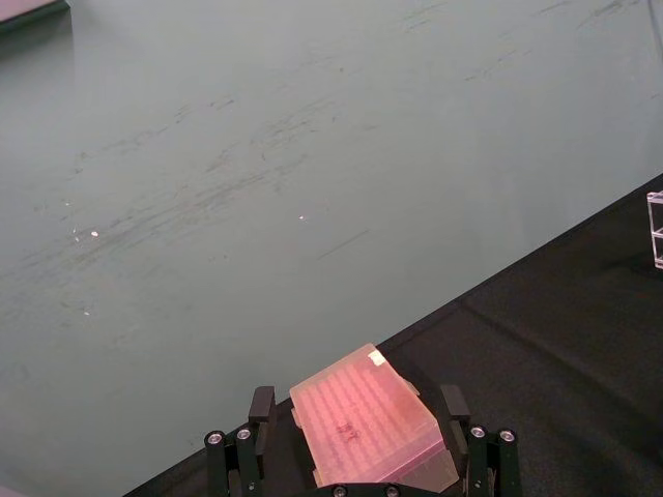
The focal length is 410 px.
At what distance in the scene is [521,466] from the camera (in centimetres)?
24.6

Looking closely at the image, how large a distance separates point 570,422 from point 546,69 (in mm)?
781

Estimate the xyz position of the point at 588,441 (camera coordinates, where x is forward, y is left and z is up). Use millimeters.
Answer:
(248, -157, -122)

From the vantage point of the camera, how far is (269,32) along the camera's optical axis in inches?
25.47

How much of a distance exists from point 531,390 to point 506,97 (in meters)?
0.679

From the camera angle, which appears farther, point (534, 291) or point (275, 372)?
point (275, 372)

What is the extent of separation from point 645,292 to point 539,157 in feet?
1.984

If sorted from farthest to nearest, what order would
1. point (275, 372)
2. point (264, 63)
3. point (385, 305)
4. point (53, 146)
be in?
1. point (385, 305)
2. point (275, 372)
3. point (264, 63)
4. point (53, 146)

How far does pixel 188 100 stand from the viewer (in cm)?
62.9

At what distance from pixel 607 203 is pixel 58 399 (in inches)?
47.00

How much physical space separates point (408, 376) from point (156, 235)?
472mm

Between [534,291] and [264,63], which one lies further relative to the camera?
[264,63]

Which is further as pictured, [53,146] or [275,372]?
[275,372]

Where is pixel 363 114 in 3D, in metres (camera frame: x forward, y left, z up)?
(0.725, -0.052, 0.228)

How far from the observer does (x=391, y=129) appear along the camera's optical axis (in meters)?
0.748

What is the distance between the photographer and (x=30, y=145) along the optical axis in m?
0.571

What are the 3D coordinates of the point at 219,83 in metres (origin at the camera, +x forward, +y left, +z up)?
(0.638, 0.180, 0.251)

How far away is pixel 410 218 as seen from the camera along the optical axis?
80.2cm

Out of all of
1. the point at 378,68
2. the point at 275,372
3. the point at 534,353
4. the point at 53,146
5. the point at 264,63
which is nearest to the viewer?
the point at 534,353

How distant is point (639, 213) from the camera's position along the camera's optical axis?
44.9 cm

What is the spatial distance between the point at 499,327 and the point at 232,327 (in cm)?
48.5

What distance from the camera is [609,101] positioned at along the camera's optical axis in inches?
35.23

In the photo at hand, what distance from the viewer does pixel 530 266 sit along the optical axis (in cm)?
43.7
